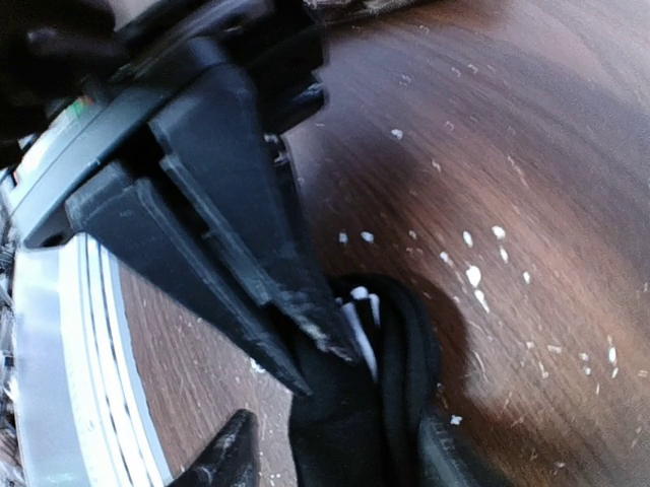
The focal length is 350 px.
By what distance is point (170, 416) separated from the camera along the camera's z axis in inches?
6.17

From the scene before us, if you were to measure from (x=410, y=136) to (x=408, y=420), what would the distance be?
97mm

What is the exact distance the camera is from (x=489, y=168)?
0.340 feet

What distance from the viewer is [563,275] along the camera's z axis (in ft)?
0.274

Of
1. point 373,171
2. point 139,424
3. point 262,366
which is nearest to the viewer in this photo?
point 262,366

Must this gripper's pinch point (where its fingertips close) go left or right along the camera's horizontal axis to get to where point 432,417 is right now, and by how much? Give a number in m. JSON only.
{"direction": "right", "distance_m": 0.026}

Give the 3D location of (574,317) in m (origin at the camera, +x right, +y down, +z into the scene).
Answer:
(0.069, 0.021, 0.079)

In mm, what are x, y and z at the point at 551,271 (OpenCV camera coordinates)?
(64, 9, 86)

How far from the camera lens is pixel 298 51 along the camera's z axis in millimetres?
86

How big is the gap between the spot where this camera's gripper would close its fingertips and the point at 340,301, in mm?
39

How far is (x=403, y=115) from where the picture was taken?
0.416 ft

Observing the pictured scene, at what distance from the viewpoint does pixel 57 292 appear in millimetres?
312

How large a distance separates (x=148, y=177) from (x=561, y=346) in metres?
0.112

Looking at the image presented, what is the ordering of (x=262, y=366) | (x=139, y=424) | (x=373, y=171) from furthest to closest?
(x=139, y=424) > (x=373, y=171) > (x=262, y=366)

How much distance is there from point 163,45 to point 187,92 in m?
0.017

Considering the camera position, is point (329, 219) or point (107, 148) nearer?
point (107, 148)

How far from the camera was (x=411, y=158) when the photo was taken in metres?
0.120

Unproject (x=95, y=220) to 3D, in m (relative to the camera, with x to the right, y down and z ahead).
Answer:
(-0.051, -0.004, 0.063)

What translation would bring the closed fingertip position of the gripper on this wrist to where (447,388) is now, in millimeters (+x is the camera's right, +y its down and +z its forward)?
(34, -10, 1)

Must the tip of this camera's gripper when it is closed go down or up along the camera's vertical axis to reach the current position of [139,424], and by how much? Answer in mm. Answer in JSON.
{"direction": "down", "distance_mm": 59}

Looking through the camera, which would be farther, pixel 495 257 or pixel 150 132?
pixel 495 257

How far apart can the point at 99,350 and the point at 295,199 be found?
241 millimetres

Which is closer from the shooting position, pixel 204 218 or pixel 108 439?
pixel 204 218

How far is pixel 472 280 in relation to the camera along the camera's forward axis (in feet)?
0.323

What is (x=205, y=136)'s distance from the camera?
0.203 ft

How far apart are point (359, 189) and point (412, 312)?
5.3 cm

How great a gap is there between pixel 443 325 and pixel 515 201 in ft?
0.146
